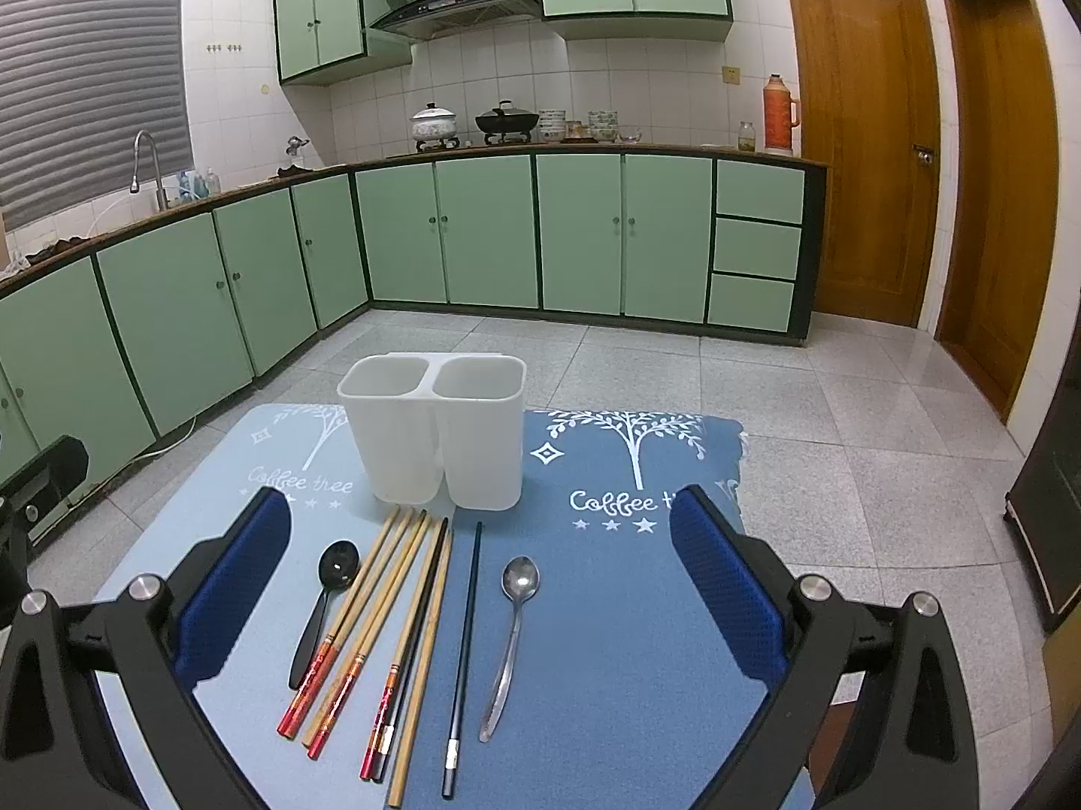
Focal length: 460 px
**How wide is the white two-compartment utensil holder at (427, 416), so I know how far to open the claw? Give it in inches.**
It's about 5.6in across.

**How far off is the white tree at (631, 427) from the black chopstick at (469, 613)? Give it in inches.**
Roughly 11.0in.

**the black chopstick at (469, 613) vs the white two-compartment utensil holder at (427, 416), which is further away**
It's the white two-compartment utensil holder.

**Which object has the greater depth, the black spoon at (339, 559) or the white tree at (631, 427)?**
The white tree is further.

